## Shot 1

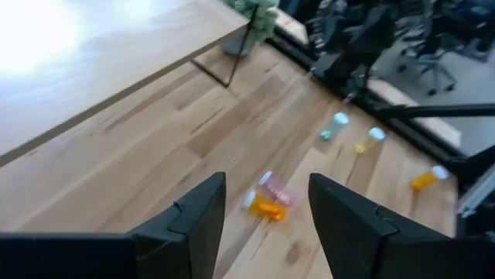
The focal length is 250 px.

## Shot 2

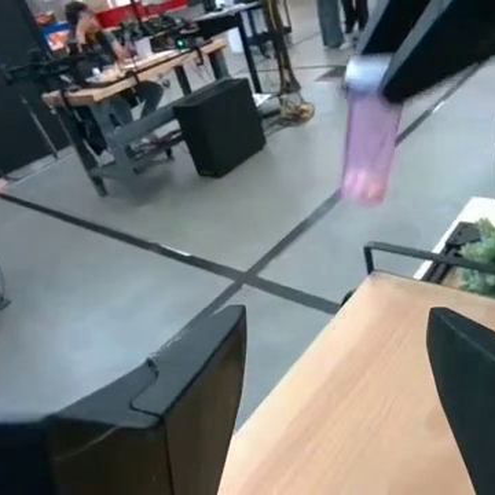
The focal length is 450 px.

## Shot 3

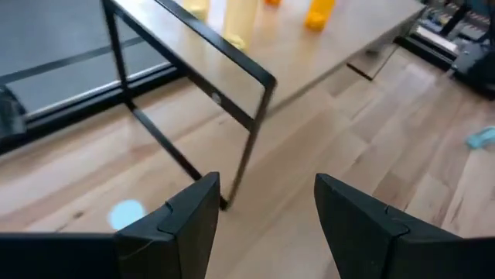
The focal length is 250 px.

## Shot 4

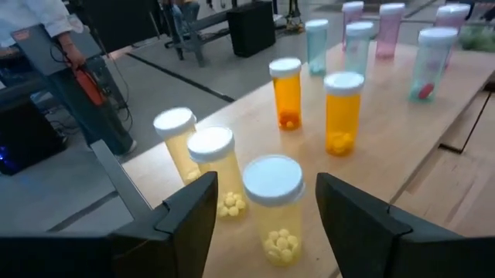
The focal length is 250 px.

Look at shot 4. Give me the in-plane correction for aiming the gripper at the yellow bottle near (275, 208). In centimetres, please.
0.2 centimetres right and 1.4 centimetres down.
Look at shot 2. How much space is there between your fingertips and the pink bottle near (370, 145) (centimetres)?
Approx. 9.1 centimetres.
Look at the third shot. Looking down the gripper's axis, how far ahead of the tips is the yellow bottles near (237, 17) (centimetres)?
Approx. 11.3 centimetres.
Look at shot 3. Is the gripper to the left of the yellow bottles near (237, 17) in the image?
No.
